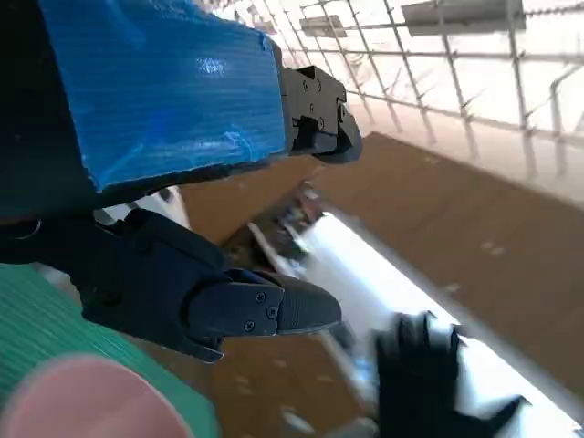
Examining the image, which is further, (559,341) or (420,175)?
(420,175)

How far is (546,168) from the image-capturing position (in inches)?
103.58

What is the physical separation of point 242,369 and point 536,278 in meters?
1.71

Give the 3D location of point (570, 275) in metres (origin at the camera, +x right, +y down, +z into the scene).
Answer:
(1.310, 0.252, 1.658)

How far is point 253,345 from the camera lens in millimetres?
2335

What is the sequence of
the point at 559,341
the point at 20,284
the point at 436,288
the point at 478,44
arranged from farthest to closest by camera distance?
the point at 478,44, the point at 436,288, the point at 559,341, the point at 20,284

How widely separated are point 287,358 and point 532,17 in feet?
8.66

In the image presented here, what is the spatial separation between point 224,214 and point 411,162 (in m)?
1.95

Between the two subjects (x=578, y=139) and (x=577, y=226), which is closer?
(x=577, y=226)

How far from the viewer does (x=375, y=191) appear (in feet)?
9.78

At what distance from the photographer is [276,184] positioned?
3.87 meters

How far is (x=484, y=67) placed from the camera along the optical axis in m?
2.76

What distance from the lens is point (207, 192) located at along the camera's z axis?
3.83 m

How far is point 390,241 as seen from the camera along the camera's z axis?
248.6cm

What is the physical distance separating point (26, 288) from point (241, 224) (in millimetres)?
3423

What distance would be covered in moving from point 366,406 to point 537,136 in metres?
2.33

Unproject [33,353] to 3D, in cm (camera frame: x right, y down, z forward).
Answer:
(-26.3, 13.5, 36.2)

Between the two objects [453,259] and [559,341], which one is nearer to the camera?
[559,341]

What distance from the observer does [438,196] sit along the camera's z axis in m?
2.51

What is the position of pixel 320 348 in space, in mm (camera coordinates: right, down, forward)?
(173, 732, 2064)

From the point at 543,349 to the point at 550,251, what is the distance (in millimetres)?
536

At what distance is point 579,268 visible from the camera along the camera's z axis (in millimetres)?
1655

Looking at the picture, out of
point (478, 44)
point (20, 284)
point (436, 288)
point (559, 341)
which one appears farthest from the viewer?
point (478, 44)
